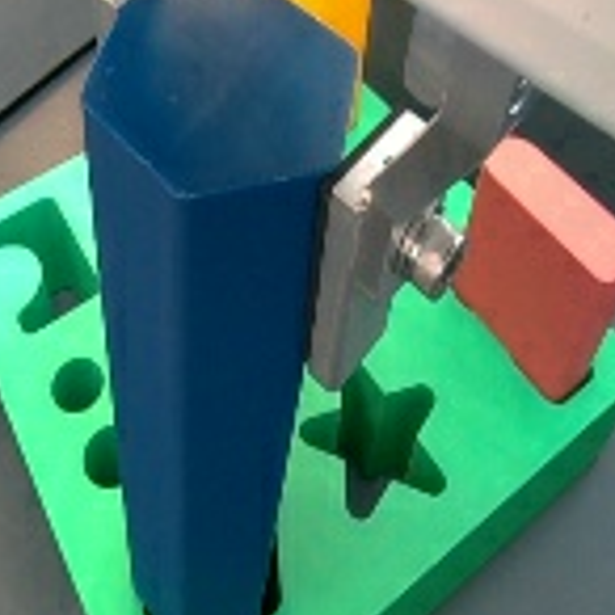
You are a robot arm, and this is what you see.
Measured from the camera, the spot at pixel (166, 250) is 0.114m away.
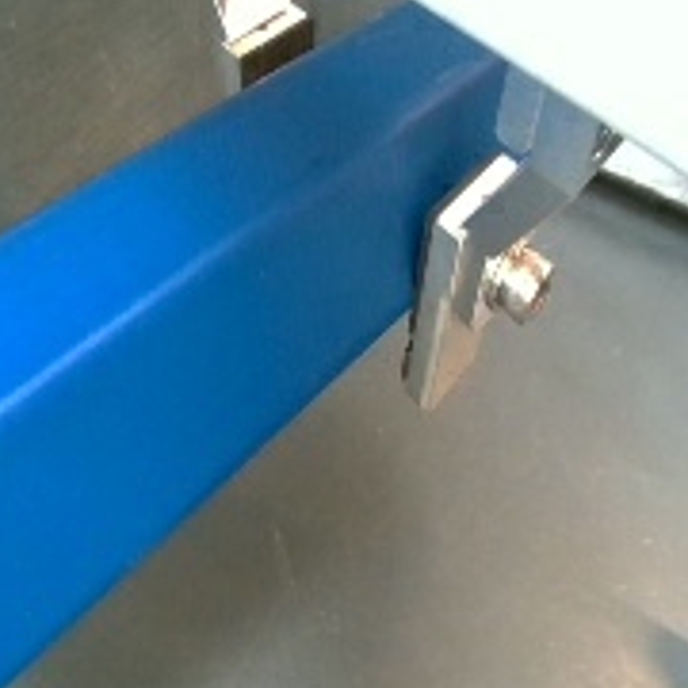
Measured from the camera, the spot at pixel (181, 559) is 0.166m away.
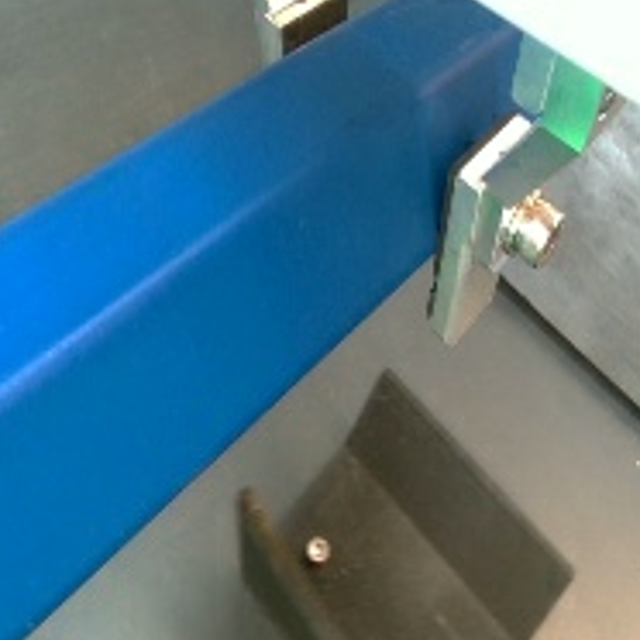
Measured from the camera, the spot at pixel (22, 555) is 0.089m away.
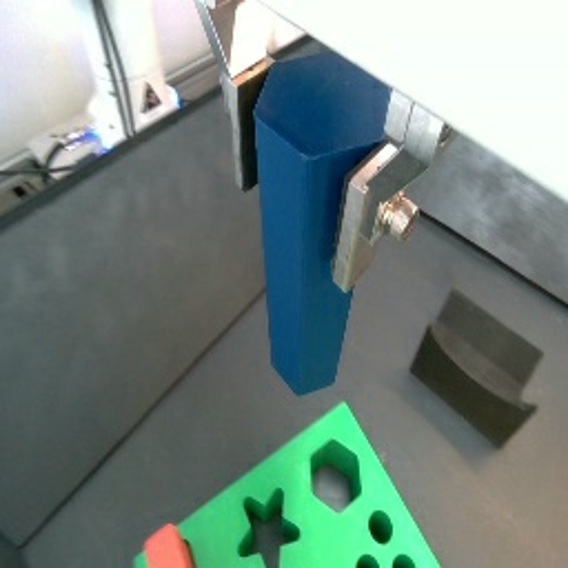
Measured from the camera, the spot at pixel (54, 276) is 0.365m away.
